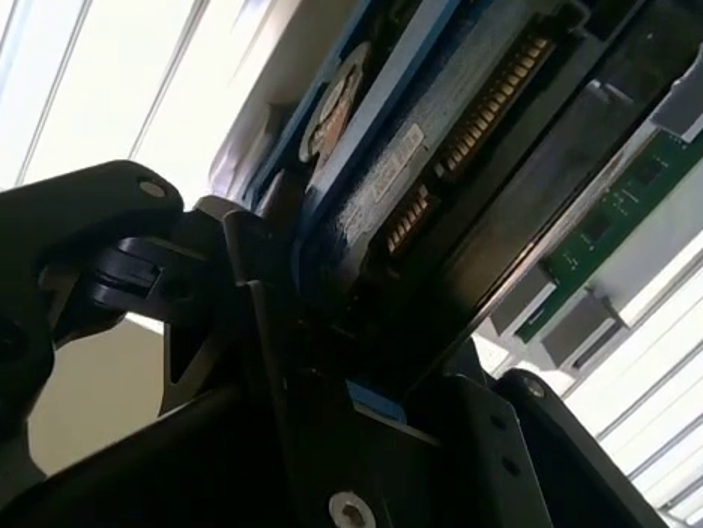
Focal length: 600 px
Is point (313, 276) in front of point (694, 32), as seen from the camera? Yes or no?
No
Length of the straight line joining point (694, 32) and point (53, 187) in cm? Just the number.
10.0
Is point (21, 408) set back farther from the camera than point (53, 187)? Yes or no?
No
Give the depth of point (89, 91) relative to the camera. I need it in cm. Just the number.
24.5
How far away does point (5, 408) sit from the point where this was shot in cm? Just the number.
6.2
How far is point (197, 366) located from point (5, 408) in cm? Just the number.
4.3
